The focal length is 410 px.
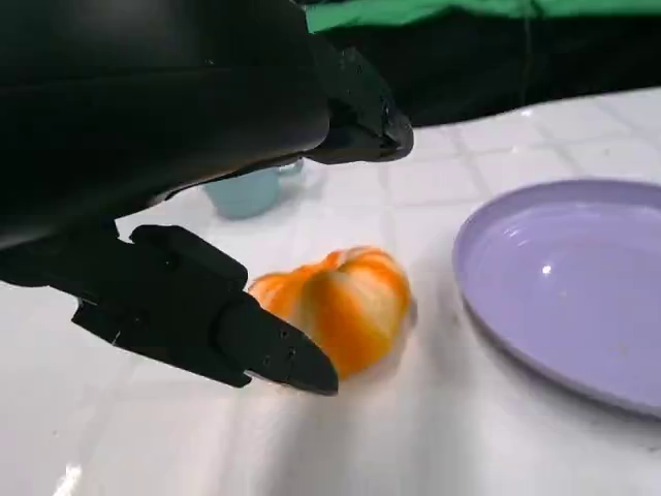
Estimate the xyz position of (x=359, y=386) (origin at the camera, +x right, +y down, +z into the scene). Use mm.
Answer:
(13, 77, 228)

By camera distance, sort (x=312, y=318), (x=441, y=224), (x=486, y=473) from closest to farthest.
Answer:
(x=486, y=473), (x=312, y=318), (x=441, y=224)

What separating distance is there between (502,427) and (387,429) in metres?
0.056

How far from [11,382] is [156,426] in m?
0.124

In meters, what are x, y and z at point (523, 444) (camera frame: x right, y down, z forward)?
(0.088, 0.092, 0.189)

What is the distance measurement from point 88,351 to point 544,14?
68.3cm

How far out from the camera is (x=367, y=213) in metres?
0.369

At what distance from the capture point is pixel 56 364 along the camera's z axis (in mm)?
276

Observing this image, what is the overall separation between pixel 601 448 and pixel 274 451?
15.4 centimetres

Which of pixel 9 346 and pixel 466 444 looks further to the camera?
pixel 9 346

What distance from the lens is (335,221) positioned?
0.367m

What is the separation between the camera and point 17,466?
0.721 feet

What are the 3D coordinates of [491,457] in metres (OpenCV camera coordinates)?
(0.072, 0.097, 0.187)

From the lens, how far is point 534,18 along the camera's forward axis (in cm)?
56.9

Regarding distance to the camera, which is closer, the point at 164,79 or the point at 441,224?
the point at 164,79

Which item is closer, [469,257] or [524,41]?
[469,257]

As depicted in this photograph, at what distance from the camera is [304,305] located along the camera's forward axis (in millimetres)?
220

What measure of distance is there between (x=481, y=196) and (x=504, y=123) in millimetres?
170

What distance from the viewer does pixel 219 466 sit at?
203mm

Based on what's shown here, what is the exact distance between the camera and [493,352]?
0.233 meters

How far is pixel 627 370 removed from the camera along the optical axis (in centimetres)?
20.8

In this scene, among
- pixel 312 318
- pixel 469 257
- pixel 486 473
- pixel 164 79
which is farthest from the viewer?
pixel 469 257

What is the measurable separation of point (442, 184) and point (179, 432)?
0.985 feet
